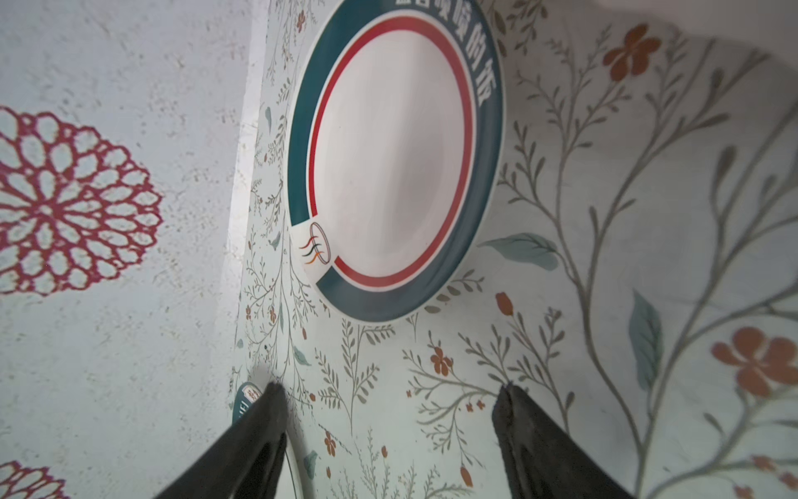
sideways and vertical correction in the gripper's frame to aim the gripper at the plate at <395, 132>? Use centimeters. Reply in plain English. Aligning the claw with the plate at <395, 132> in the gripper frame takes 0.2 centimeters left and 6.9 centimeters up.
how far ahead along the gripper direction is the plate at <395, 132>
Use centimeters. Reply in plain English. Ignoring sideways offset, the plate at <395, 132> is ahead of the fingertips along the gripper's pointing direction by 12.0 centimeters.
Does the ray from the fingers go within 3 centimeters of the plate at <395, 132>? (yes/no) No.
